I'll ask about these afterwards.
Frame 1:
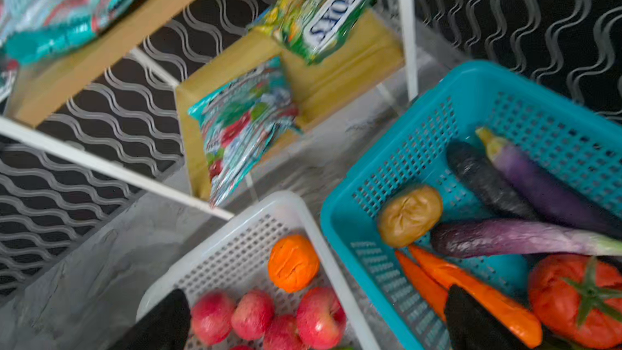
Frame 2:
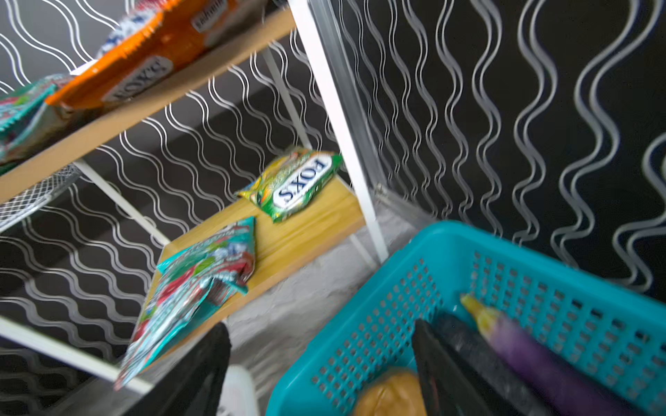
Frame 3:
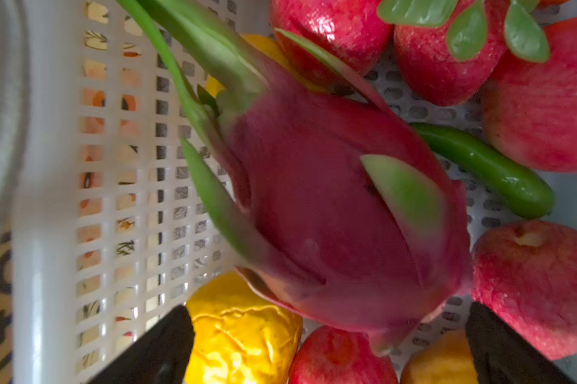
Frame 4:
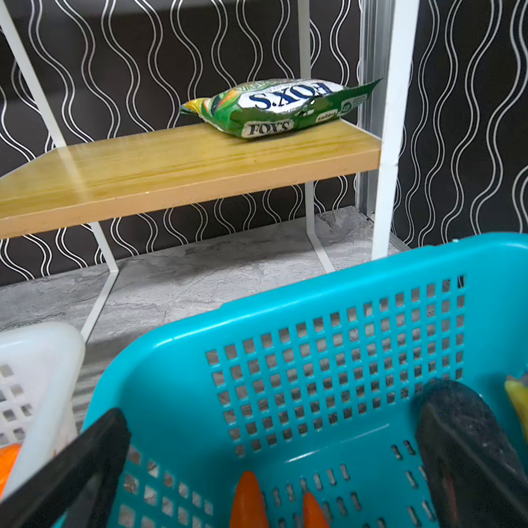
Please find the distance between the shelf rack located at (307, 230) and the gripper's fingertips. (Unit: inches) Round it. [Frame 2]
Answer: 7 inches.
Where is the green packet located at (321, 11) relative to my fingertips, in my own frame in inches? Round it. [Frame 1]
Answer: Right: 0 inches; up: 3 inches; forward: 12 inches.
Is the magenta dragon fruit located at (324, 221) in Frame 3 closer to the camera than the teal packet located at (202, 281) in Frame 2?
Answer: Yes.
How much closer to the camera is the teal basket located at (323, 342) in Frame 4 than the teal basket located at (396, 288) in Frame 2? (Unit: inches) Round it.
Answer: 3 inches.
